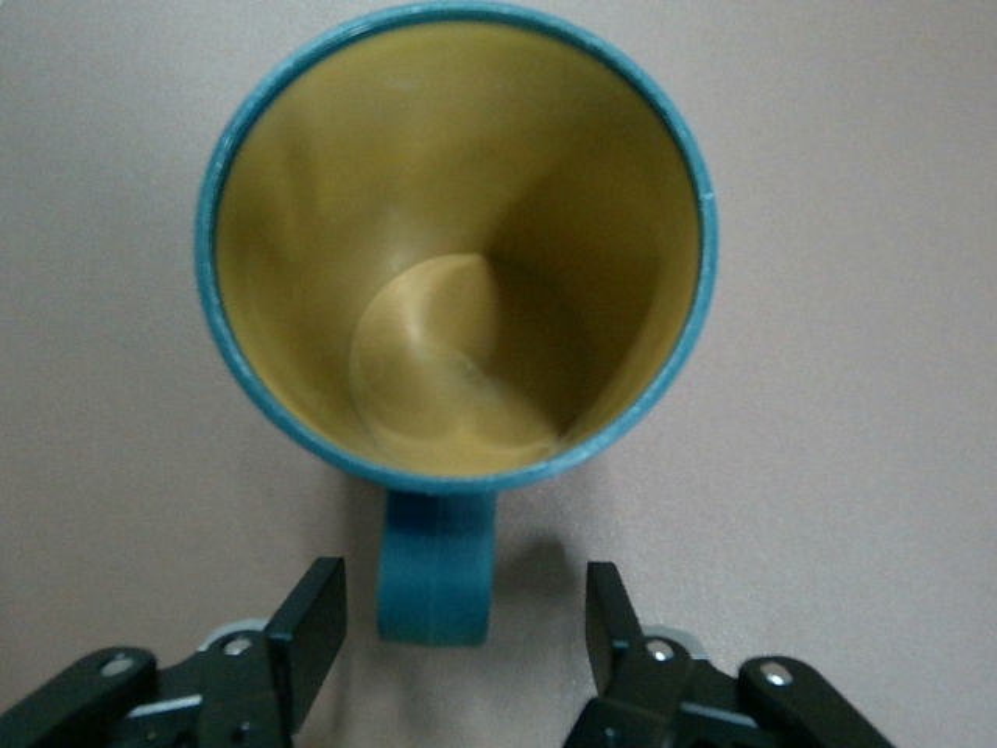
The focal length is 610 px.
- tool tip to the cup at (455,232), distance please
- That's about 10.6 cm.
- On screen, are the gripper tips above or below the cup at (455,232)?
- The gripper tips appear below the cup at (455,232) in the picture.
